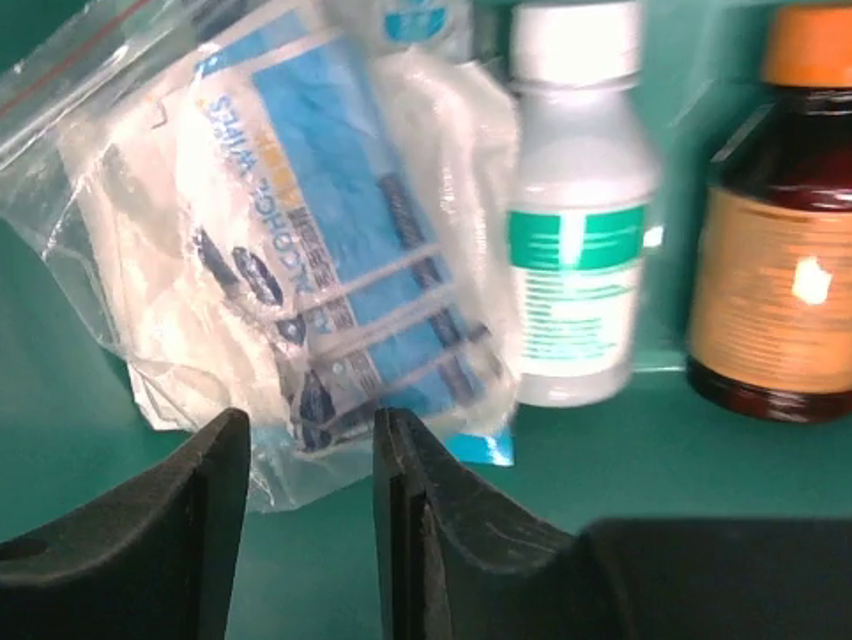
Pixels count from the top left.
The camera sees the bag seen at 294,209 at a depth of 14.5 centimetres.
